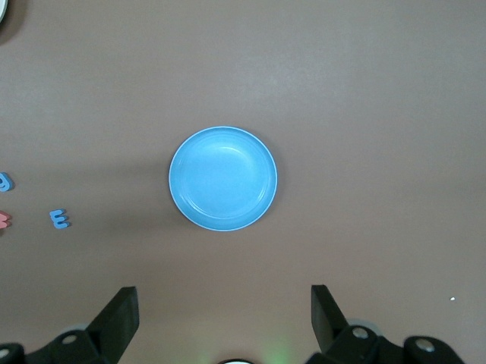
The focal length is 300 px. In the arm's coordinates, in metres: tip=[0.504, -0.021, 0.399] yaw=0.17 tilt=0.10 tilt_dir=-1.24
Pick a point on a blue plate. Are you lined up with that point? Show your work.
Blue plate: at (223, 170)
Where the gripper would land: (233, 169)
Error right in the image ≈ -0.017 m
Error up in the image ≈ -0.001 m
Image right, in the arm's axes = (cos(yaw), sin(yaw)) = (cos(0.17), sin(0.17)) = (0.986, 0.169)
Image up, in the arm's axes = (-sin(yaw), cos(yaw)) = (-0.169, 0.986)
Move = error right · image right + error up · image up = -0.017 · (0.986, 0.169) + (-0.001) · (-0.169, 0.986) = (-0.017, -0.004) m
Target = tip + move = (0.504, -0.021) + (-0.017, -0.004) = (0.487, -0.025) m
Distance to move = √((-0.017)² + (-0.004)²) = 0.017 m
Lined up (within 0.02 m)? 0.017 < 0.02, so yes
